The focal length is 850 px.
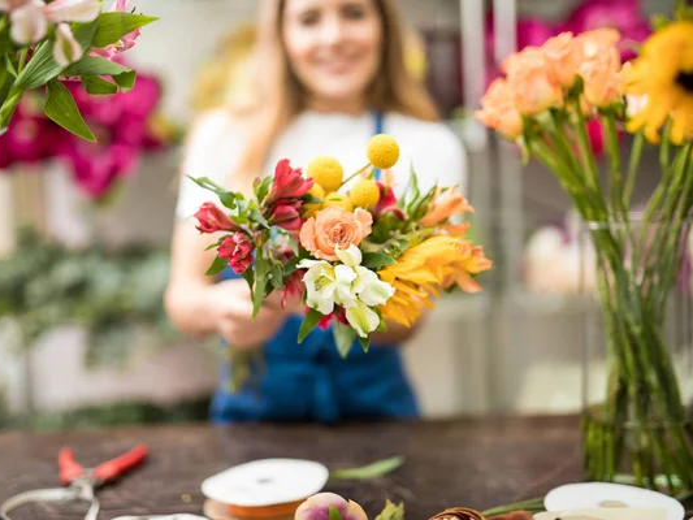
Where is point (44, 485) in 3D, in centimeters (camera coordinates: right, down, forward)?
(-30, 22, 84)

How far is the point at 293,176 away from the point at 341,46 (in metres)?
0.70

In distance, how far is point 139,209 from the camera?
6.67 ft

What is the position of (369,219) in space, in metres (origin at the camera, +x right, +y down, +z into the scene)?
(0.02, -0.03, 0.59)

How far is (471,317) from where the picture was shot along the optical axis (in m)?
2.18

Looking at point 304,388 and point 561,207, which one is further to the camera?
point 561,207

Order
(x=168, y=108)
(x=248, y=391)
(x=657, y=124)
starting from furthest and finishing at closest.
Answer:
1. (x=168, y=108)
2. (x=248, y=391)
3. (x=657, y=124)

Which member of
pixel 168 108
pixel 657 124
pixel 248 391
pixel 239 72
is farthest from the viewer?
pixel 168 108

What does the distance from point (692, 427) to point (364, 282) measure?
0.37m

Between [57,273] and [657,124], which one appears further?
[57,273]

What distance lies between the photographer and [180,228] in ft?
4.21

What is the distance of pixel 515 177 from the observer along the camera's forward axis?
2.08m

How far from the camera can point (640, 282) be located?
745 millimetres

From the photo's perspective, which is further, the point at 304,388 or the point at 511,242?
the point at 511,242

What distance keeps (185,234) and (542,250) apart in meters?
0.98

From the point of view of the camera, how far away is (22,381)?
2094 mm

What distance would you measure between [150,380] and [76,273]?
362 millimetres

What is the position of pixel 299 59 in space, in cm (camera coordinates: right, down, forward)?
(-7, -30, 128)

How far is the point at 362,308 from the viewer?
0.58 meters

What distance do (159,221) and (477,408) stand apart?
37.2 inches

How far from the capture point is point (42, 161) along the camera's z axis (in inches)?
67.6

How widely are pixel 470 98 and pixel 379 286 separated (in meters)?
1.45

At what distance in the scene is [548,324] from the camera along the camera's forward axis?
2.24 meters
